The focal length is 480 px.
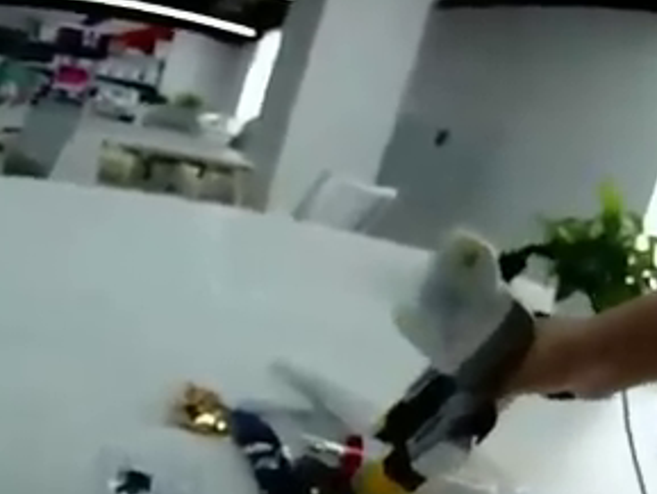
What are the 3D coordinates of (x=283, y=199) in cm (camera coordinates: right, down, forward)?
(-27.1, -29.4, 294.2)

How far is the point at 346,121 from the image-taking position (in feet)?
9.64

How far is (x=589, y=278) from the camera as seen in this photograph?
0.98 meters

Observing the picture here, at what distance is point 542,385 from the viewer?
0.26 m

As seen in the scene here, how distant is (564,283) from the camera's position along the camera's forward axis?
3.284 ft

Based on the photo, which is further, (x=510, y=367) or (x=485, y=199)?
(x=485, y=199)

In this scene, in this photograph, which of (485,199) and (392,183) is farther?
(392,183)

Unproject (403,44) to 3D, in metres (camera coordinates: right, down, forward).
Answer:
(0.505, -1.307, 2.884)

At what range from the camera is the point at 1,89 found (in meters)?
4.39

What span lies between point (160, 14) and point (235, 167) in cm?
421.9

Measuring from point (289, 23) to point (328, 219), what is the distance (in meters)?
2.04

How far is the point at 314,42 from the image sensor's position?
2.66 metres

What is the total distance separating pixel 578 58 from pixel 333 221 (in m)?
2.21

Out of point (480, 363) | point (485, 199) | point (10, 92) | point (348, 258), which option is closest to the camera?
point (480, 363)

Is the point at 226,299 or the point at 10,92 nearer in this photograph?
the point at 226,299

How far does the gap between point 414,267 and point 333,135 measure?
1873mm

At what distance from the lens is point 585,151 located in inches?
97.89

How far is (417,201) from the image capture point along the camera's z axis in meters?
3.53

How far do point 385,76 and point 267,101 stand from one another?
0.77 meters

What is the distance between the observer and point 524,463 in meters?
0.46

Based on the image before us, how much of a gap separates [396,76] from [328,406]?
285.0 cm

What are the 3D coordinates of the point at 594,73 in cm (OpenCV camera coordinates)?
(161.7, -110.5, 247.0)

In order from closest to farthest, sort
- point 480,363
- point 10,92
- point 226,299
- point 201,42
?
point 480,363 < point 226,299 < point 10,92 < point 201,42
